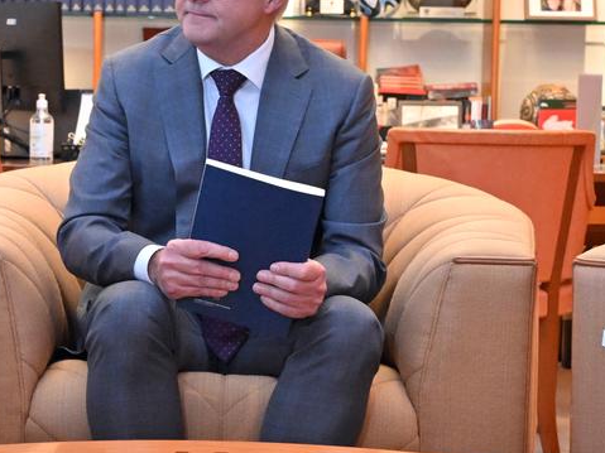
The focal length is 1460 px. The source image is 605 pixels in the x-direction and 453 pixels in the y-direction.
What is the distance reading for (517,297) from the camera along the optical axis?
2.55 metres

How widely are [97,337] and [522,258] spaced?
2.44 ft

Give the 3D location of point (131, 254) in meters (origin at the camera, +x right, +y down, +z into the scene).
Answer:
(-0.30, 0.05, 2.52)

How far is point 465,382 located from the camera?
2546 millimetres

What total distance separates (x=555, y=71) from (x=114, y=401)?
435 centimetres

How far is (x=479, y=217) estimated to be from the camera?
9.10 ft

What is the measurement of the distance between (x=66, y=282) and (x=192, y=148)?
0.40 m

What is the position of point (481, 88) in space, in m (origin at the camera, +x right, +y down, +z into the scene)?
(0.77, -0.59, 6.35)

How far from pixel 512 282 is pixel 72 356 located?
82cm

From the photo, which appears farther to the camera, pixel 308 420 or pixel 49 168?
pixel 49 168

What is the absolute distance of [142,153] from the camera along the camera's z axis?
2686mm

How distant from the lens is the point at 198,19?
2.65 metres

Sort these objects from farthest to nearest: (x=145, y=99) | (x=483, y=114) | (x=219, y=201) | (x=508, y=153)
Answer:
1. (x=483, y=114)
2. (x=508, y=153)
3. (x=145, y=99)
4. (x=219, y=201)

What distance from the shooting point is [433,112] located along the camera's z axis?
5.64 meters

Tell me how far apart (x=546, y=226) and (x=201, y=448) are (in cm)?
206

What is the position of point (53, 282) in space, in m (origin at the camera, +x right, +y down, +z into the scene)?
(-0.46, 0.10, 2.70)

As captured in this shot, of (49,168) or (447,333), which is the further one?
(49,168)

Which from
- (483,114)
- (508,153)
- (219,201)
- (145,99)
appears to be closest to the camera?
(219,201)

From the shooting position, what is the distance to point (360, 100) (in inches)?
108

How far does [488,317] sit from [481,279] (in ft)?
0.22

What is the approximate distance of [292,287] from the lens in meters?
2.36

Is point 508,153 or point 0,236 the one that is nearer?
point 0,236

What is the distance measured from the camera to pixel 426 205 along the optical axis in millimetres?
2987
